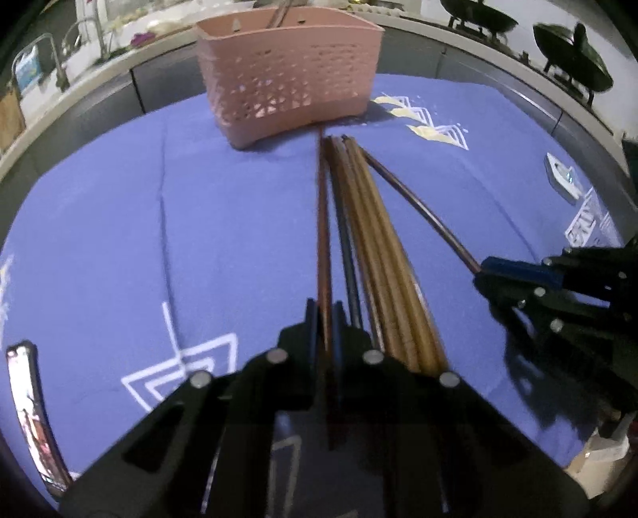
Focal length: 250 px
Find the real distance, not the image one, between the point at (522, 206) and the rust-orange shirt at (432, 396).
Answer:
I don't see any rust-orange shirt in this image.
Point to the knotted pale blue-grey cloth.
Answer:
I'd need a view that shows the knotted pale blue-grey cloth, and this one doesn't.
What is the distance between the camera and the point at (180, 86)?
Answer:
The point at (180, 86) appears at a camera distance of 0.472 meters.
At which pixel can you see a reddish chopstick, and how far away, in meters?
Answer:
(322, 222), 0.157 meters
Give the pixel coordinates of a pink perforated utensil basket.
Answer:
(288, 71)
